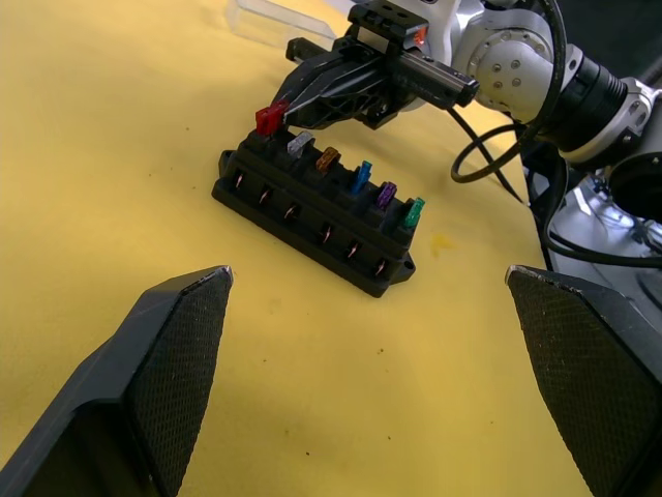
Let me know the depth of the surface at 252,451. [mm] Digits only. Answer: 128
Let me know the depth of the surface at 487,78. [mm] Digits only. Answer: 276
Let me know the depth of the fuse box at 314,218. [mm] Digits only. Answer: 187
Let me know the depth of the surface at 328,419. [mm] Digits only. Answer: 146
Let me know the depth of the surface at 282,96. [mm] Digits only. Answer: 198
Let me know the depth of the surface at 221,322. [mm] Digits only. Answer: 94
